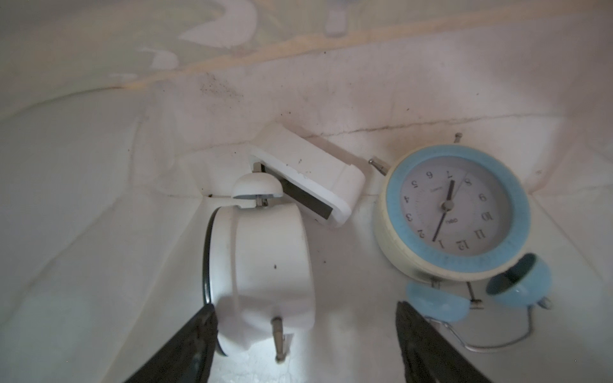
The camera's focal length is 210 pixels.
### Suppose the blue alarm clock at (451, 209) was the goal and the gripper had been traveling to the right as the camera sees it. Has it stopped short or overshot?
Stopped short.

### To tow the blue alarm clock at (451, 209) closer to the centre of the photo, which side of it should the rope be tied to, right or left?
Left.

